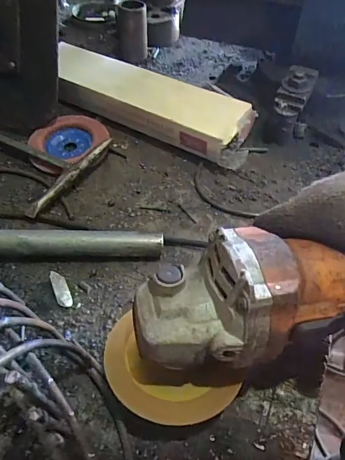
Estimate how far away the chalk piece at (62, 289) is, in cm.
31.5
